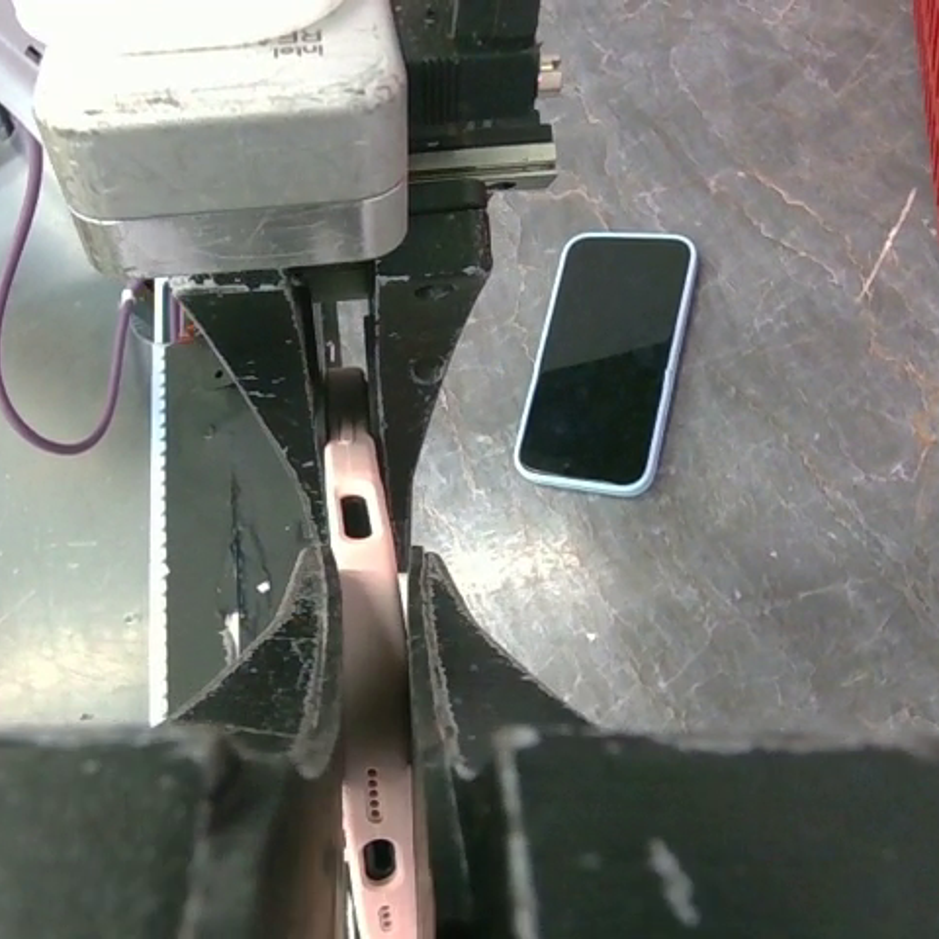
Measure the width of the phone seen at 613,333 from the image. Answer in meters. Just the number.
0.075
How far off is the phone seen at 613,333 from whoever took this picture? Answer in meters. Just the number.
0.465
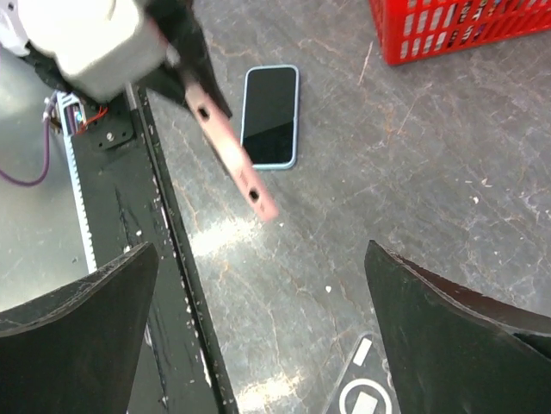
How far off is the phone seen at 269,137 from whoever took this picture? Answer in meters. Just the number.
0.500
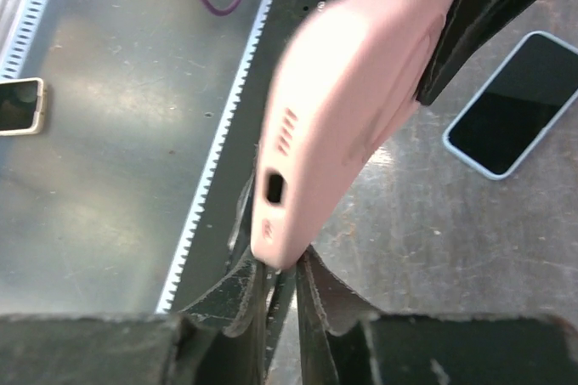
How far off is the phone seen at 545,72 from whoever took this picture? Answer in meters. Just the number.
0.365
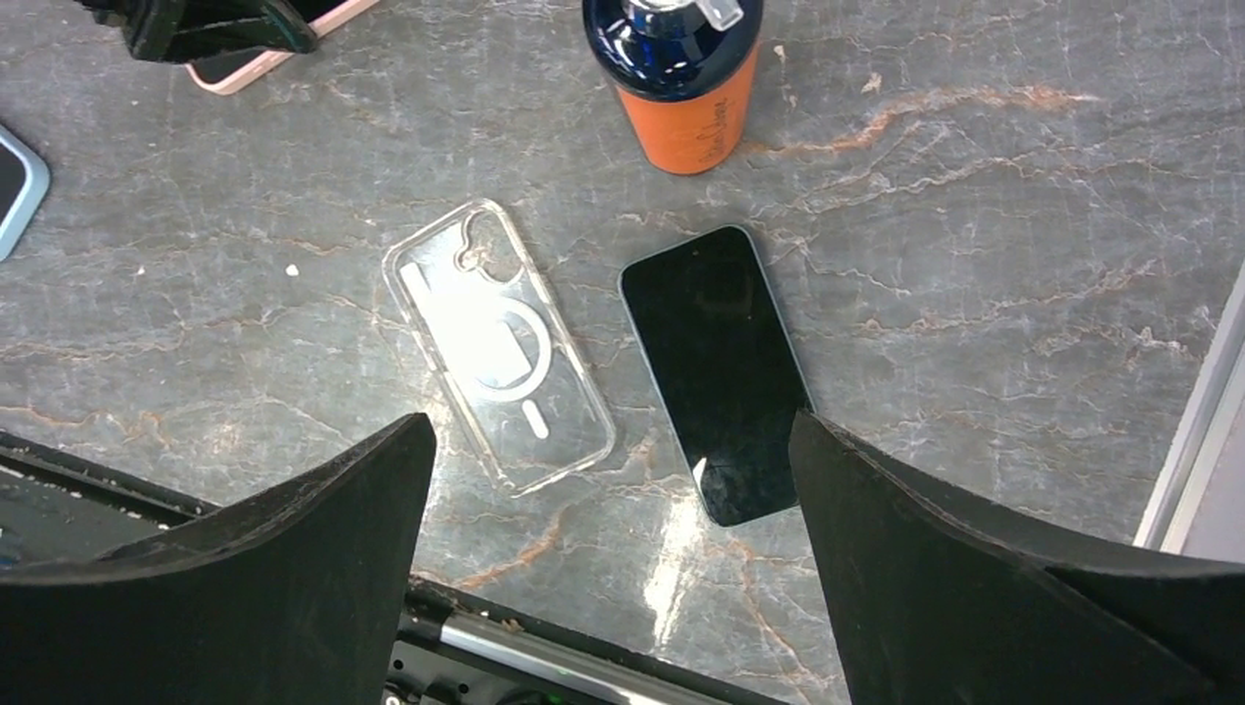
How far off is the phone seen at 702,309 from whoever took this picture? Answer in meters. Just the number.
0.319
